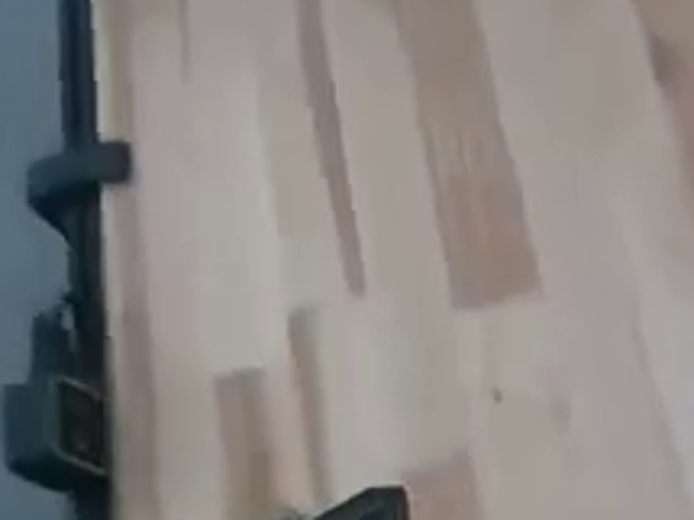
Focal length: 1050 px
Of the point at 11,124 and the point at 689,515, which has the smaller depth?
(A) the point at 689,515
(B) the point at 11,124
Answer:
A
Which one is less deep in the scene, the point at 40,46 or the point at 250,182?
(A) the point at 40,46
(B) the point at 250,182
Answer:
B
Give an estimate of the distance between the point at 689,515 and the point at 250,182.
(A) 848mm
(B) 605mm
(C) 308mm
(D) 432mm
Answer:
C
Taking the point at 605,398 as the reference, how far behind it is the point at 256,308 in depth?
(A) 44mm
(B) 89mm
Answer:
B
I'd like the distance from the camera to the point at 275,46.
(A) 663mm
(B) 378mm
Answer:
A
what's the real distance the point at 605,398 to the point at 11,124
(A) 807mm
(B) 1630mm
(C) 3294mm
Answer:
B
